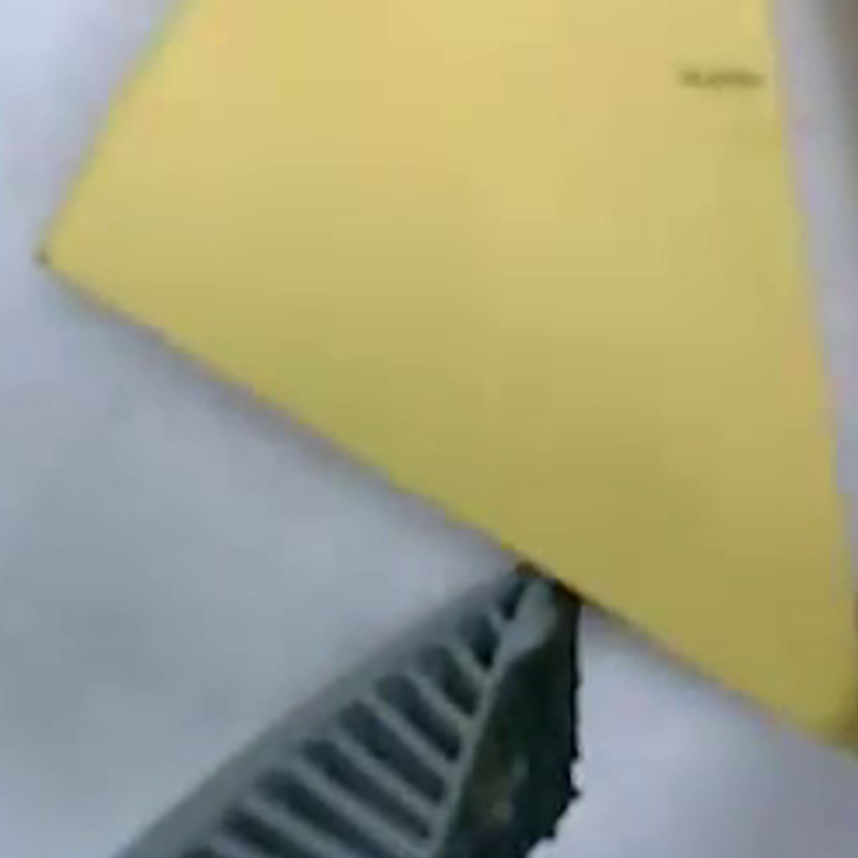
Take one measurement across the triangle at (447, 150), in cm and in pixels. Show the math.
Real size ≈ 4.8 cm
Edges: (67, 205), (778, 103)
Apparent size = √((778 - 67)² + (205 - 103)²) = 718 px
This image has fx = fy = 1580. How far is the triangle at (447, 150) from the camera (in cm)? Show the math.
Distance = focal length × real size / apparent size = 1580 × 4.8 / 718 = 10.6 cm
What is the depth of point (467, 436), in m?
0.113
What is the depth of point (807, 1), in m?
0.109
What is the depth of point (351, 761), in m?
0.100
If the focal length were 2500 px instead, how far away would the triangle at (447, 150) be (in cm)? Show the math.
Distance = focal length × real size / apparent size = 2500 × 4.8 / 718 = 16.7 cm
